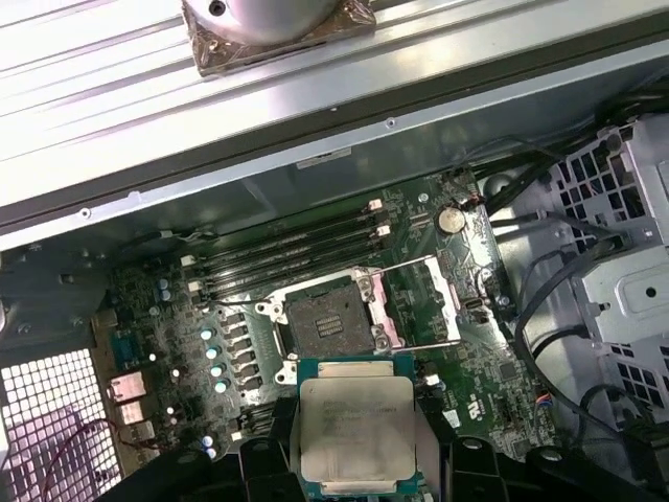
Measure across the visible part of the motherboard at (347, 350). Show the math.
Real size ≈ 30.2 cm
Endpoints: (118, 413), (514, 306)
Size in the image = √((514 - 118)² + (413 - 306)²) = 410 px
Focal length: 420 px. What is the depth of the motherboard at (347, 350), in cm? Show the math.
Distance = focal length × real size / size in the image = 420 × 30.2 / 410 = 30.9 cm
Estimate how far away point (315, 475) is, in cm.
15.3
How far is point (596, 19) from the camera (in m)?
0.349
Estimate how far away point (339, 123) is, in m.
0.178
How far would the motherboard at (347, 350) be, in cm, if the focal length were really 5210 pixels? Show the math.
Distance = focal length × real size / size in the image = 5210 × 30.2 / 410 = 383.8 cm
